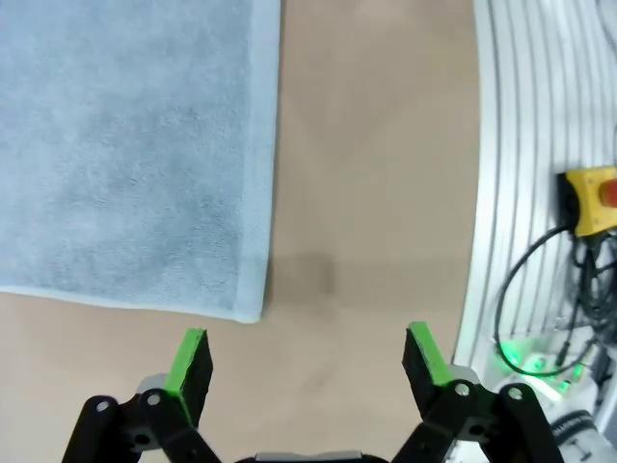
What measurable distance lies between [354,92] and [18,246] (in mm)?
273

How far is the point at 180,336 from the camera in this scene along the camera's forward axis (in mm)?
227

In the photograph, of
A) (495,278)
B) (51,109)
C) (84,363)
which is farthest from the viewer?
(495,278)

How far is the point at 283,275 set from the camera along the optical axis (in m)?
0.224

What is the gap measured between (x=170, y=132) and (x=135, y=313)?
0.126 meters

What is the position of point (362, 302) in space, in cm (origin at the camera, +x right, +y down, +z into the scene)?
(3.6, 4.3, 23.0)

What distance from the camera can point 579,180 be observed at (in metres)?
0.322

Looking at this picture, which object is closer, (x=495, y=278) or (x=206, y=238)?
(x=206, y=238)

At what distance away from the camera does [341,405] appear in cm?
24.6

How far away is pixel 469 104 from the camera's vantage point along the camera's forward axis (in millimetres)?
210

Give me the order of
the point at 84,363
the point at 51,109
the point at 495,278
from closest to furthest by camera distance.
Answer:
the point at 51,109, the point at 84,363, the point at 495,278

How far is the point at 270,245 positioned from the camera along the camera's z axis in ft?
0.720

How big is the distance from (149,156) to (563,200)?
457 mm

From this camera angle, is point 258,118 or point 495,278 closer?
point 258,118

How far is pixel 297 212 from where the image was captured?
217 millimetres

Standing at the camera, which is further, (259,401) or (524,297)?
(524,297)

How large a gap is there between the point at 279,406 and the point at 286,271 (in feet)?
0.352

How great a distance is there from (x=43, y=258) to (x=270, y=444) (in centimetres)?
23.0

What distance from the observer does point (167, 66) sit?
194mm

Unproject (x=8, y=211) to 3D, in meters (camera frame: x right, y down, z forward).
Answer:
(-0.235, -0.021, 0.202)

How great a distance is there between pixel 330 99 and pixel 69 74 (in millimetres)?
186

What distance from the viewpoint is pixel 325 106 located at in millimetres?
206

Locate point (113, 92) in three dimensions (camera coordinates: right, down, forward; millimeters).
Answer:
(-129, -97, 194)
